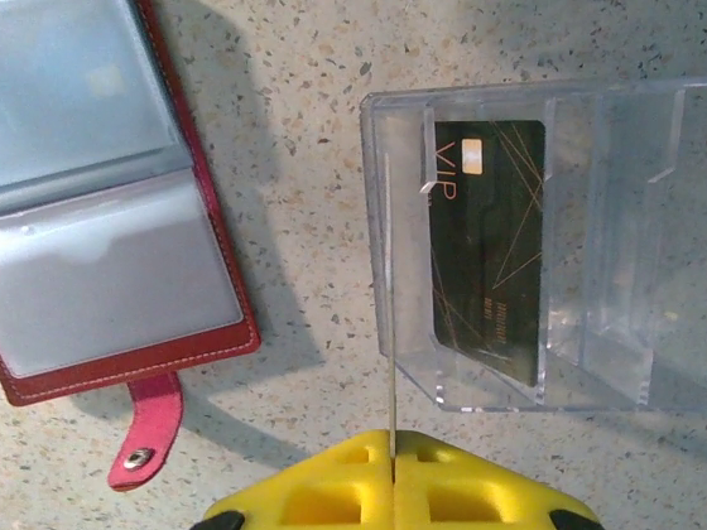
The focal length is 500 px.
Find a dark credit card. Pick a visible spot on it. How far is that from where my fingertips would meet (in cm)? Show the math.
Where the fingertips would meet: at (394, 456), depth ≈ 9.3 cm
Dark credit card: at (490, 163), depth ≈ 14.9 cm
Forward = object depth − fingertip depth = 14.9 − 9.3 = 5.6 cm
Right of the fingertips ≈ 3.0 cm
Down from the fingertips ≈ -6.8 cm
Straight-line distance = √(forward² + right² + down²) = √(5.6² + 3.0² + (-6.8)²) = 9.3 cm
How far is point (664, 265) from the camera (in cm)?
20.8
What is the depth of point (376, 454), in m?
0.079
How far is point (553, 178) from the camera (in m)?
0.192
